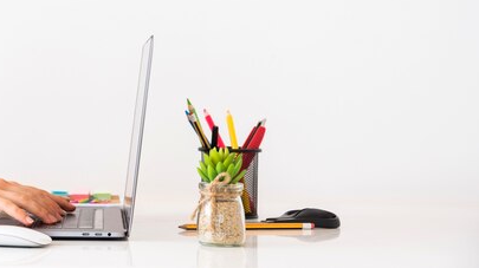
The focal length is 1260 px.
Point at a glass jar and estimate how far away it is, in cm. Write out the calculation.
Location: (220, 215)
Edges: (219, 183), (222, 244)
Span in the image = √((222 - 219)² + (244 - 183)²) = 61 px
Actual span ≈ 6.8 cm
Distance = focal length · actual span / span in the image = 1260 · 6.8 / 61 = 140.5 cm
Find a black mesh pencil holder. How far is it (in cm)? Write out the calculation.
Location: (247, 178)
Edges: (239, 148), (257, 217)
Span in the image = √((257 - 239)² + (217 - 148)²) = 71 px
Actual span ≈ 9.4 cm
Distance = focal length · actual span / span in the image = 1260 · 9.4 / 71 = 166.8 cm
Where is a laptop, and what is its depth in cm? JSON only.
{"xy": [83, 214], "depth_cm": 159.9}
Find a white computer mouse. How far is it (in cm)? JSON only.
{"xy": [4, 236], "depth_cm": 136.3}
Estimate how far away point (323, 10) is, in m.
1.945
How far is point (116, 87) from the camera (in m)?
1.948
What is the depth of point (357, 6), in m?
1.942
